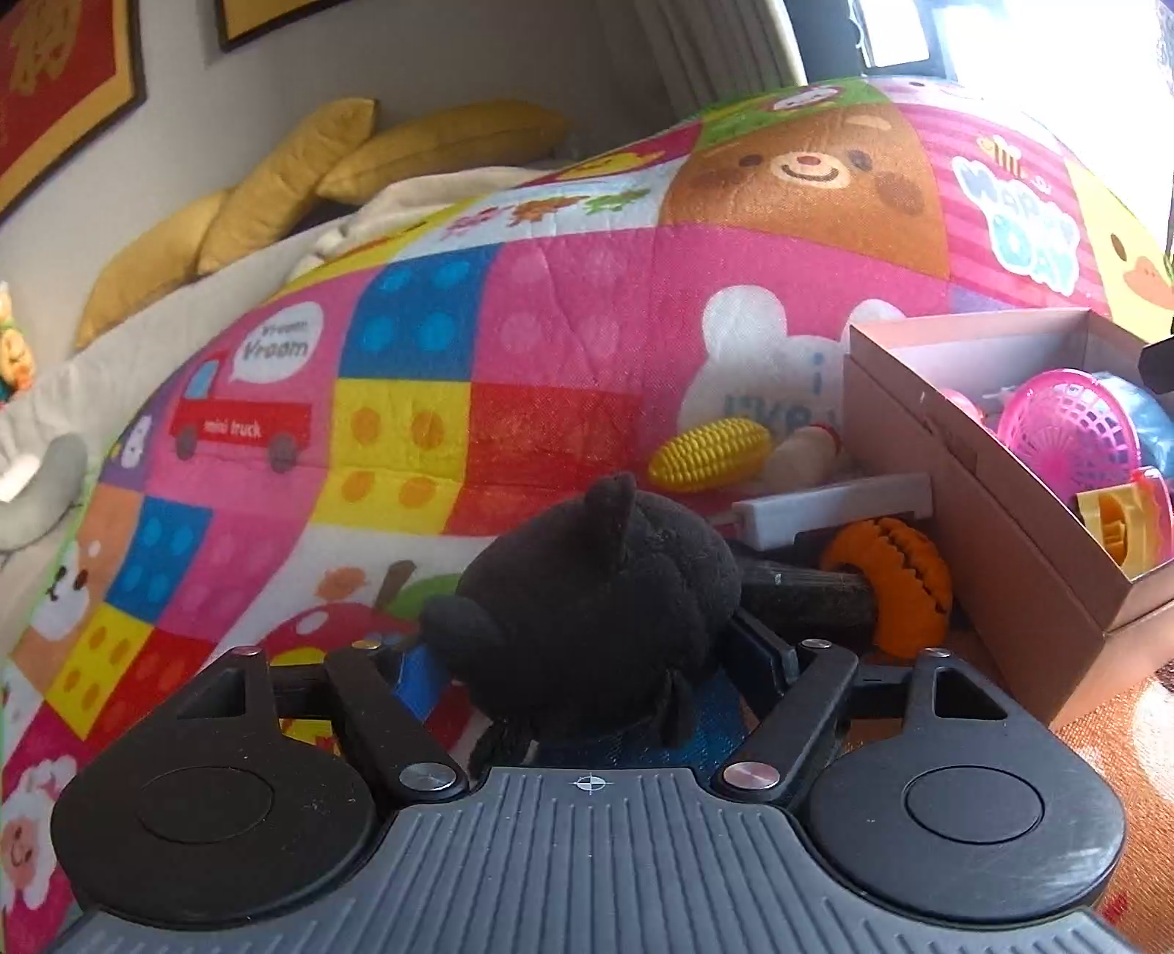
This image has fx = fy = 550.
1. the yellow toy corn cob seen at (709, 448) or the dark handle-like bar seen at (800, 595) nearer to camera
the dark handle-like bar
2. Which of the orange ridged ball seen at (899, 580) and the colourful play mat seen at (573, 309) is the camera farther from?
the colourful play mat
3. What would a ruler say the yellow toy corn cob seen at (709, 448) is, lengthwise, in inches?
2.6 in
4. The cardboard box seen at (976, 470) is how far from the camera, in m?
0.153 m
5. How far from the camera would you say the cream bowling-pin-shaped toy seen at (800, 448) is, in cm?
25.0 cm
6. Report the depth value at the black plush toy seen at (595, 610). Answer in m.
0.122 m
